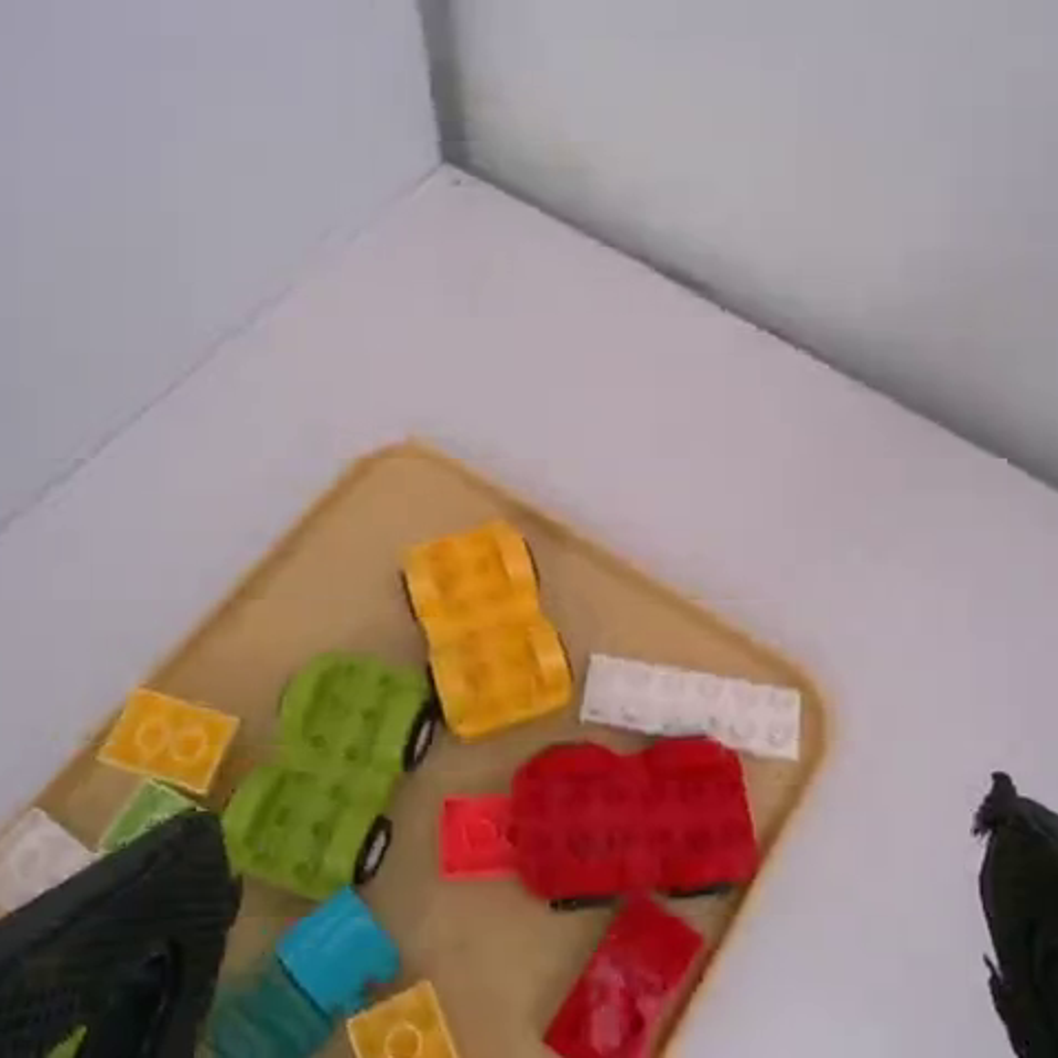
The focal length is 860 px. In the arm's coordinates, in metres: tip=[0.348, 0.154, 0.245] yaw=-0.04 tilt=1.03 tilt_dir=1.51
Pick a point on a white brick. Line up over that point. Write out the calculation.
White brick: at (693, 706)
Where the gripper would land: (578, 1013)
Error right in the picture ≈ 0.048 m
Error up in the picture ≈ 0.120 m
Picture right, in the arm's axes = (cos(yaw), sin(yaw)) = (cos(-0.04), sin(-0.04)) = (0.999, -0.040)
Picture up, in the arm's axes = (-sin(yaw), cos(yaw)) = (0.040, 0.999)
Move = error right × picture right + error up × picture up = 0.048 × (0.999, -0.040) + 0.120 × (0.040, 0.999) = (0.053, 0.118) m
New position = tip + move = (0.348, 0.154) + (0.053, 0.118) = (0.401, 0.272) m
Distance to move = √(0.053² + 0.118²) = 0.129 m
Lined up before moving (within 0.02 m)? 0.129 ≥ 0.02, so no
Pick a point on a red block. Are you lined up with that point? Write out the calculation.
Red block: at (624, 977)
Where the gripper would land: (578, 1013)
Error right in the picture ≈ 0.017 m
Error up in the picture ≈ 0.012 m
Picture right, in the arm's axes = (cos(yaw), sin(yaw)) = (cos(-0.04), sin(-0.04)) = (0.999, -0.040)
Picture up, in the arm's axes = (-sin(yaw), cos(yaw)) = (0.040, 0.999)
Move = error right × picture right + error up × picture up = 0.017 × (0.999, -0.040) + 0.012 × (0.040, 0.999) = (0.017, 0.011) m
New position = tip + move = (0.348, 0.154) + (0.017, 0.011) = (0.365, 0.165) m
Distance to move = √(0.017² + 0.011²) = 0.02025 m
Lined up (within 0.02 m)? 0.02025 ≥ 0.02, so no
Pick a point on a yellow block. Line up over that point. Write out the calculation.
Yellow block: at (166, 737)
Where the gripper would land: (578, 1013)
Error right in the picture ≈ -0.171 m
Error up in the picture ≈ 0.098 m
Picture right, in the arm's axes = (cos(yaw), sin(yaw)) = (cos(-0.04), sin(-0.04)) = (0.999, -0.040)
Picture up, in the arm's axes = (-sin(yaw), cos(yaw)) = (0.040, 0.999)
Move = error right × picture right + error up × picture up = -0.171 × (0.999, -0.040) + 0.098 × (0.040, 0.999) = (-0.167, 0.105) m
New position = tip + move = (0.348, 0.154) + (-0.167, 0.105) = (0.181, 0.259) m
Distance to move = √((-0.167)² + 0.105²) = 0.197 m
Lined up before moving (within 0.02 m)? 0.197 ≥ 0.02, so no
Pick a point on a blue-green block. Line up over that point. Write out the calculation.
Blue-green block: at (338, 951)
Where the gripper would land: (578, 1013)
Error right in the picture ≈ -0.088 m
Error up in the picture ≈ 0.019 m
Picture right, in the arm's axes = (cos(yaw), sin(yaw)) = (cos(-0.04), sin(-0.04)) = (0.999, -0.040)
Picture up, in the arm's axes = (-sin(yaw), cos(yaw)) = (0.040, 0.999)
Move = error right × picture right + error up × picture up = -0.088 × (0.999, -0.040) + 0.019 × (0.040, 0.999) = (-0.087, 0.023) m
New position = tip + move = (0.348, 0.154) + (-0.087, 0.023) = (0.261, 0.177) m
Distance to move = √((-0.087)² + 0.023²) = 0.090 m
Lined up before moving (within 0.02 m)? 0.090 ≥ 0.02, so no
